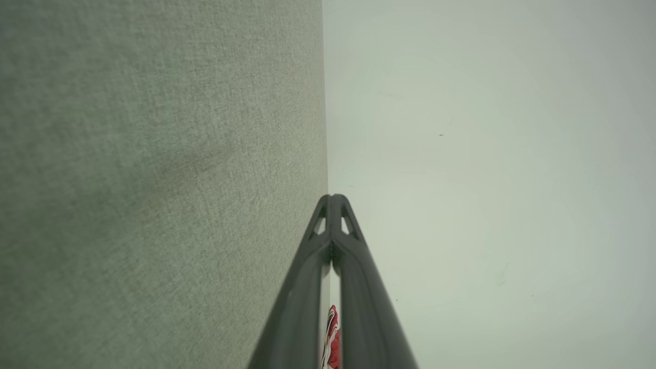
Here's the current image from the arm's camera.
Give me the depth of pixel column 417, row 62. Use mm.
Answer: 390
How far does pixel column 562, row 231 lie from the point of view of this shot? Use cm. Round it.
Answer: 43
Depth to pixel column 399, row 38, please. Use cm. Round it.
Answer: 39
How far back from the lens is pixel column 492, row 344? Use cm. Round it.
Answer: 44
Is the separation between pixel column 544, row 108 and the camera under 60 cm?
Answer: Yep
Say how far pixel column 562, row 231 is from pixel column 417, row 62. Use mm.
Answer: 401
